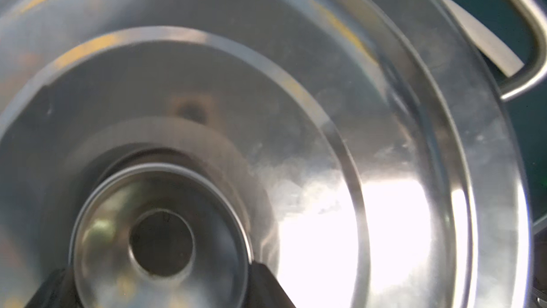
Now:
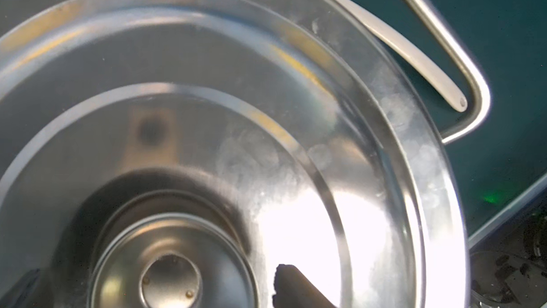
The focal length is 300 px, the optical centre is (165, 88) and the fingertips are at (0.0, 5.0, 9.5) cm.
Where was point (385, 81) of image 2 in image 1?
[417, 15]
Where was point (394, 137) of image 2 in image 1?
[432, 83]
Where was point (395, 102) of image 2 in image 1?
[431, 39]
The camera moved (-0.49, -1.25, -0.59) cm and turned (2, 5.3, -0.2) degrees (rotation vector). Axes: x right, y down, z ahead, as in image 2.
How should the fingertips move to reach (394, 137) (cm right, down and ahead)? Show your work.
Match in image 1: (432, 83)
Lens distortion: small, but non-square pixels can throw off triangulation
Estimated depth ≈ 13.2 cm
Right of the camera ≈ 10.1 cm
Down from the camera ≈ 2.0 cm
Offset = (right, down, depth) − fingertips = (10.1, 2.0, 13.2) − (0.0, 5.0, 9.5) = (10.1, -3.0, 3.7) cm
Would the fingertips close on that exact spot? no
